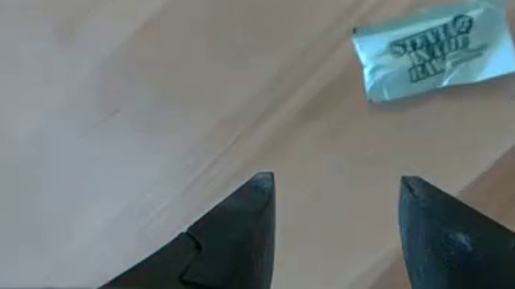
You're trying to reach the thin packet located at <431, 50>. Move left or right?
right
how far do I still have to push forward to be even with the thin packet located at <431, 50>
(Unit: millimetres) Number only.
81
